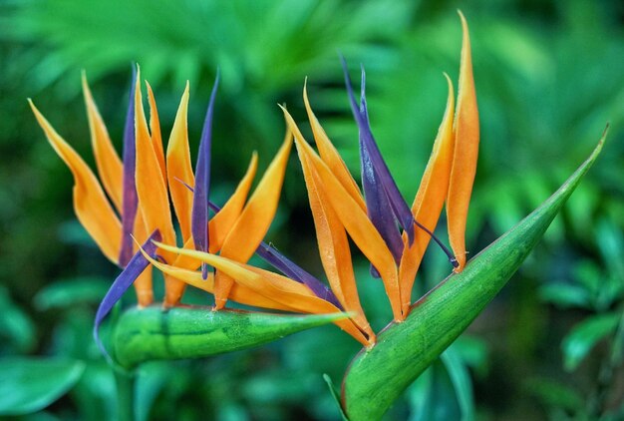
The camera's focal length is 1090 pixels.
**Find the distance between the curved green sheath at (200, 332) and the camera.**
0.654 m

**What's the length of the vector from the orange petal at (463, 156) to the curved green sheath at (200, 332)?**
0.187 m

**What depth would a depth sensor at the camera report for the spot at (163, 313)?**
0.689 m

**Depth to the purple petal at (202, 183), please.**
0.630 m

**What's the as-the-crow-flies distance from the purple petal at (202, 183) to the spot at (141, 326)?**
0.124 m

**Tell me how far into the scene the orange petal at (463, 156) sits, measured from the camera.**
0.637 m

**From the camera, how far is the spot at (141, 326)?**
0.701 m

